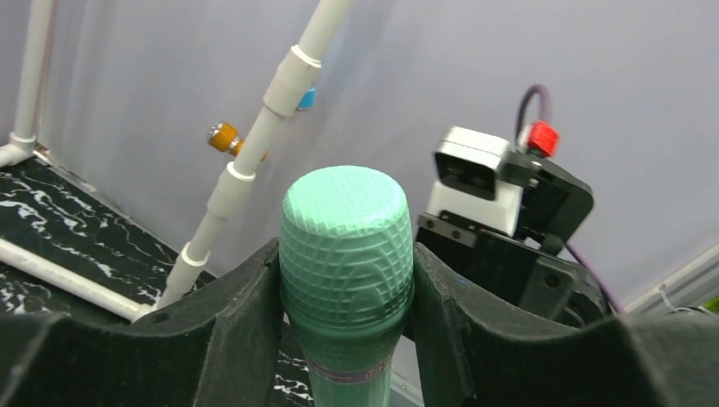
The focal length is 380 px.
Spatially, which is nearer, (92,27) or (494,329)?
(494,329)

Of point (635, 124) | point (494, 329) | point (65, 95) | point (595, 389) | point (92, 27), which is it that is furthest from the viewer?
point (65, 95)

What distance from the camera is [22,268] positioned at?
516mm

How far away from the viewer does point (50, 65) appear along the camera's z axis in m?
0.636

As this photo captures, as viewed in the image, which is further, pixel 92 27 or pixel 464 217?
pixel 92 27

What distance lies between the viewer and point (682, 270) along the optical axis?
0.555m

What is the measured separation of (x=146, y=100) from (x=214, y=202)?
31.6 centimetres

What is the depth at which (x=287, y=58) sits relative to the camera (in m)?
0.362

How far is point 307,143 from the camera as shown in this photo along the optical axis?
586 millimetres

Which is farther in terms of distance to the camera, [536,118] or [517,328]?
[536,118]

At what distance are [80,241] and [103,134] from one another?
0.205 m

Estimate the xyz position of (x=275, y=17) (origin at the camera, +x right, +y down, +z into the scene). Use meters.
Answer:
(-0.115, -0.253, 0.514)

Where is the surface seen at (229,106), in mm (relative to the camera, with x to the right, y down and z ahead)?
(-205, -152, 591)

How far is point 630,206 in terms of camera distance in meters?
0.535

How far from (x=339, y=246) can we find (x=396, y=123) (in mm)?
466

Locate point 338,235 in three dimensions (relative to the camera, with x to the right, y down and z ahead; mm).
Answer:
(-6, 8, 98)

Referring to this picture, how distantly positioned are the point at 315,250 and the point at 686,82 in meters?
0.560

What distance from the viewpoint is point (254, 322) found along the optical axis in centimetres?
8.5

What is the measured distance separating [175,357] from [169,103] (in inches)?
26.24

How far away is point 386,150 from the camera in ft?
1.857

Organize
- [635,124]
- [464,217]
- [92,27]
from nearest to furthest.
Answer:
[464,217]
[635,124]
[92,27]

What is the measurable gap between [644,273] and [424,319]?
63.4 centimetres

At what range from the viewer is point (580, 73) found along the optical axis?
471 millimetres
